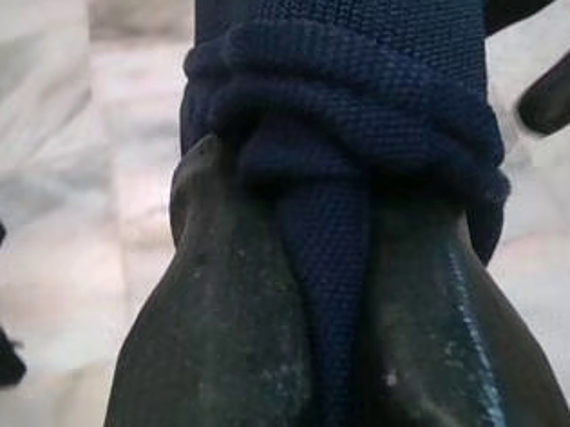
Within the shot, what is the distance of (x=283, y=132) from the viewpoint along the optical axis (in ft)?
0.244

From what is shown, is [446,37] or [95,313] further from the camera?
[95,313]

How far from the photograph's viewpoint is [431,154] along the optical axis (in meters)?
0.075

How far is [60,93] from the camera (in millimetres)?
1174

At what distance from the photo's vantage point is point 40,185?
3.552ft

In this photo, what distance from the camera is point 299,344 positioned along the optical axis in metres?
0.063

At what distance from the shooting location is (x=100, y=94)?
1160mm

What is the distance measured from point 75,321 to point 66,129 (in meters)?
0.331

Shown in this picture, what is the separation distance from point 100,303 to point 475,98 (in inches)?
36.94

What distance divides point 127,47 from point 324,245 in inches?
47.45

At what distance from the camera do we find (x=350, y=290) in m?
0.067

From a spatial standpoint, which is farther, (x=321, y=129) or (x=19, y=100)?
(x=19, y=100)

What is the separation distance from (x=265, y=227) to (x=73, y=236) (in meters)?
1.002

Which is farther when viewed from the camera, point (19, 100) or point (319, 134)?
point (19, 100)

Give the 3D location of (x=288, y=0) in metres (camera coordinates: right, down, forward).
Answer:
(0.000, -0.023, 0.079)

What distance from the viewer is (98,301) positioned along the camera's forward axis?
0.972 meters

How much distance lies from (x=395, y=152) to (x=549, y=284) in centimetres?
91.0

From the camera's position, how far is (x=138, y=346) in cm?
6.7

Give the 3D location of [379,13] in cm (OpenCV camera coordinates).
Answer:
(1.0, -2.1, 7.7)

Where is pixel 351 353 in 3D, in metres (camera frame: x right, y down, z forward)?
(0.006, 0.012, 0.064)
